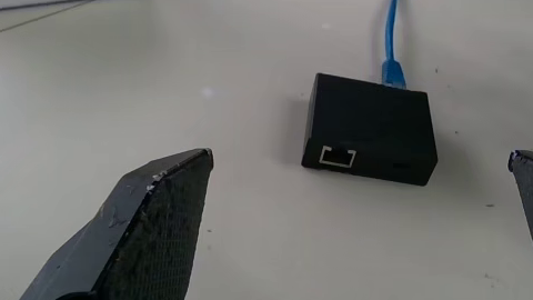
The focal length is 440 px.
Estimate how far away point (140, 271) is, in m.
0.065
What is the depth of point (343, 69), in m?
0.233
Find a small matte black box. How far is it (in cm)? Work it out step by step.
Position in the image: (370, 130)
Edge pixels: (308, 119), (433, 139)
Span in the image = sqrt((433 - 308)**2 + (139 - 119)**2) = 127 px
Physical span ~ 5.3 cm
Depth = focal length * physical span / span in the image = 440 * 5.3 / 127 = 18.4 cm
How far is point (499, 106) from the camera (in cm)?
23.1
